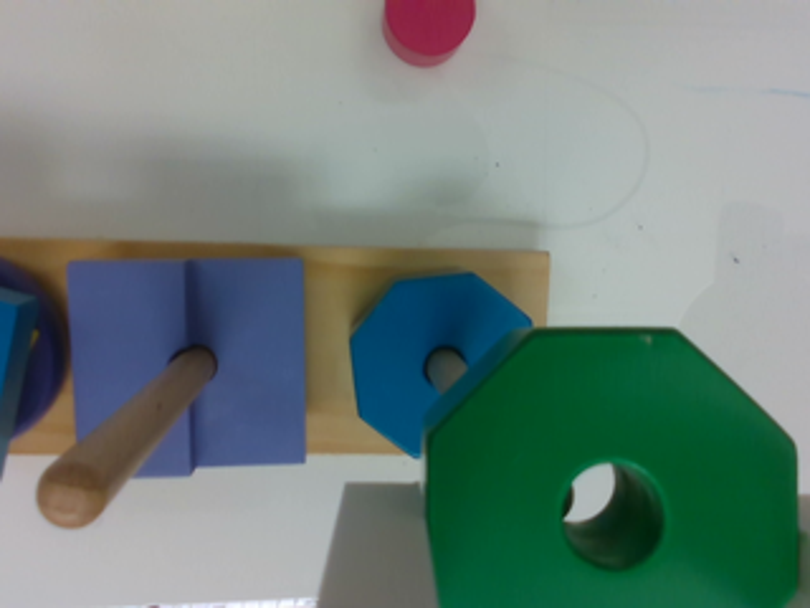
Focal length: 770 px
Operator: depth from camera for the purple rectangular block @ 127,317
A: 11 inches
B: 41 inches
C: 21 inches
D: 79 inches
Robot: A: 11 inches
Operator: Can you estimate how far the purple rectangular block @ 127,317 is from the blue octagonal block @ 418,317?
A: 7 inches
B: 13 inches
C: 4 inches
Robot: C: 4 inches
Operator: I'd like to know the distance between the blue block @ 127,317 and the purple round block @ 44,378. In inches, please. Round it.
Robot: 2 inches
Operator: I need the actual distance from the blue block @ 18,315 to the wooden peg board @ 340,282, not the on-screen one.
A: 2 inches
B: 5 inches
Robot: B: 5 inches
